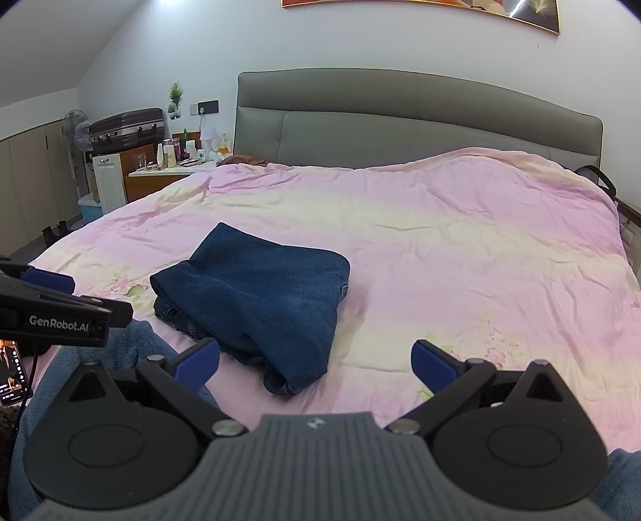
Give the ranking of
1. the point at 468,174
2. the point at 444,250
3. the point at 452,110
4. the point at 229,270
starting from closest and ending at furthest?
1. the point at 229,270
2. the point at 444,250
3. the point at 468,174
4. the point at 452,110

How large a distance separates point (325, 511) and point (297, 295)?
442 mm

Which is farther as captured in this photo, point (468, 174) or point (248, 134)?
point (248, 134)

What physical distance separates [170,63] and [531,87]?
7.321 ft

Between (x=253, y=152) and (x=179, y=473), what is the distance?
1587 millimetres

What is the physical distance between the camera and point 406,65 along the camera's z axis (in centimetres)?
117.9

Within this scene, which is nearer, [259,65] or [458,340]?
[458,340]

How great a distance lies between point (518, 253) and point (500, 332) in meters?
0.345

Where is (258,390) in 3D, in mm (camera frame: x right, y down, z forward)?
(-71, 142, 326)

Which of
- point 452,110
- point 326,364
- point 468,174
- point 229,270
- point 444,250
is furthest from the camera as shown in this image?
point 452,110

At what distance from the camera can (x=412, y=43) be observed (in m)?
1.111

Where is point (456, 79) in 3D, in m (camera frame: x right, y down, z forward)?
(0.634, -0.878, 1.068)

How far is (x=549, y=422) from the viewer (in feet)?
0.154

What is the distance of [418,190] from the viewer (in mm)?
949

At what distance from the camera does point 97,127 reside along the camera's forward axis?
1.504 meters

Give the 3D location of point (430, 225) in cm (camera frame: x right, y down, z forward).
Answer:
(29.4, -11.8, 74.4)

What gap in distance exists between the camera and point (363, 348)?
39.0cm

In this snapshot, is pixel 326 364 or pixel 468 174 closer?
pixel 326 364

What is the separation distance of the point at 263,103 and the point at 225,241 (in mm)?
1193

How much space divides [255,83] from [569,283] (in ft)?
5.383

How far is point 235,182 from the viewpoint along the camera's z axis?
1037 millimetres

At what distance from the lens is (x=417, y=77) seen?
43.86 inches

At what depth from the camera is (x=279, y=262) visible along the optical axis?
54.8cm
